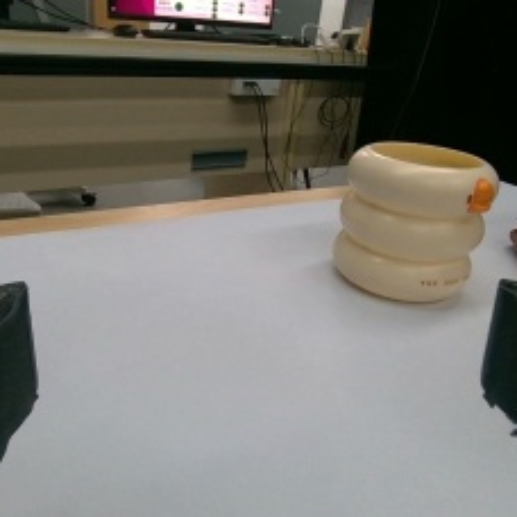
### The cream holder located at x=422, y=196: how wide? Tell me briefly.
Width-wise, the cream holder located at x=422, y=196 comes in at 9.9cm.

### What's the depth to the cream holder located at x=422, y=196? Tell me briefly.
The distance between the lens and the cream holder located at x=422, y=196 is 32.0cm.

